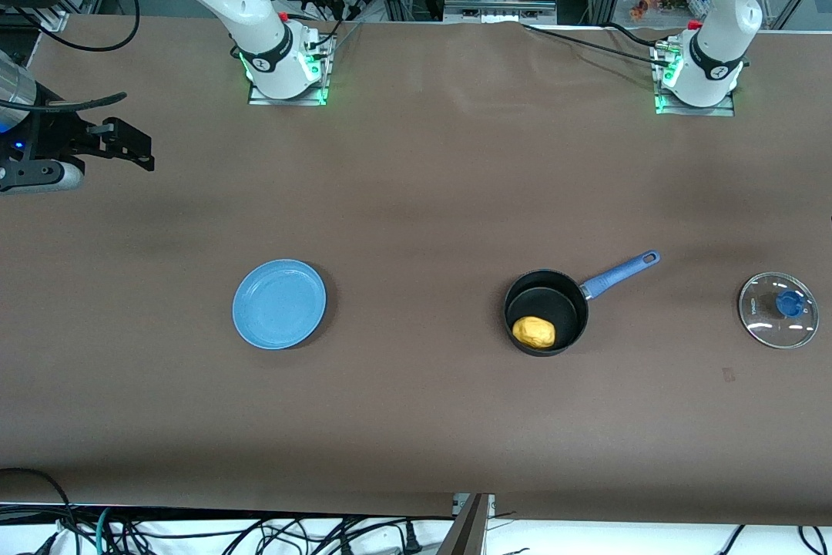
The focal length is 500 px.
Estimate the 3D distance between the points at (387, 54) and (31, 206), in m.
0.91
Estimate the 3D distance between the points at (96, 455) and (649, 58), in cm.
153.1
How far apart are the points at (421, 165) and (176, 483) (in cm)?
83.5
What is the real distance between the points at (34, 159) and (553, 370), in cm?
88.7
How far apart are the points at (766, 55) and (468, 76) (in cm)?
77.6
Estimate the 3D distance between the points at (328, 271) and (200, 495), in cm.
49.8
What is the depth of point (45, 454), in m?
1.00
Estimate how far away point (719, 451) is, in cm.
99.2
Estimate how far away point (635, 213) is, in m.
1.16
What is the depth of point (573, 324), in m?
1.07
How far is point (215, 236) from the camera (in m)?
1.14
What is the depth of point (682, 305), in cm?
108.7
